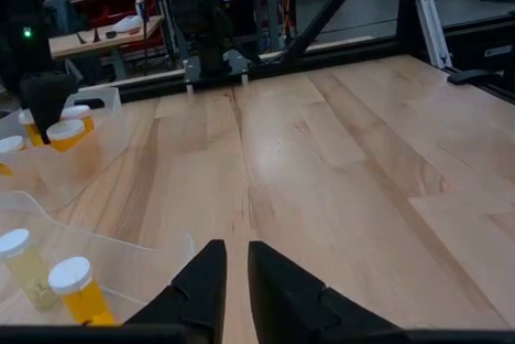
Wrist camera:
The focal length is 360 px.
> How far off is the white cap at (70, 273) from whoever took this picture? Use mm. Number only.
220
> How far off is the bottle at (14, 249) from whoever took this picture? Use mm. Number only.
257
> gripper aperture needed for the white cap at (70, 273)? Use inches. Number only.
1.0
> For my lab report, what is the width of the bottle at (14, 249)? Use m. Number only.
0.024
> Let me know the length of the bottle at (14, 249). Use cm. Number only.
6.7
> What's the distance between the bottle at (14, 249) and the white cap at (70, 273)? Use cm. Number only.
6.7
